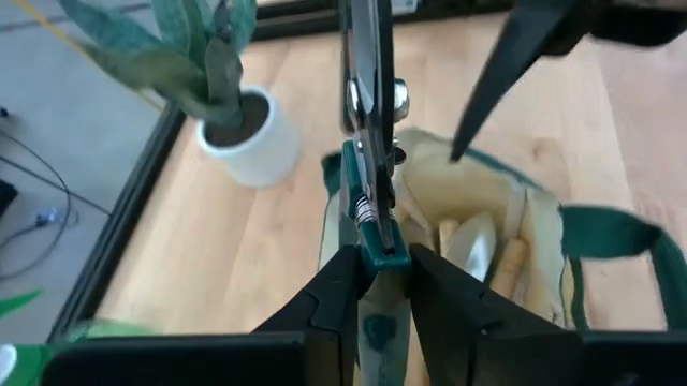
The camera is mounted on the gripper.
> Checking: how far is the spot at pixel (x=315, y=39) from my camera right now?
I'd say 521 mm.
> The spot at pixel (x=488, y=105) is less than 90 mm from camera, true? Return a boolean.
false
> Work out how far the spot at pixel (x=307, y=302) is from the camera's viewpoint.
Close to 69 mm.
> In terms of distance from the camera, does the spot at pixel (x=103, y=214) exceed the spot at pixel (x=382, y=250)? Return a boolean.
true
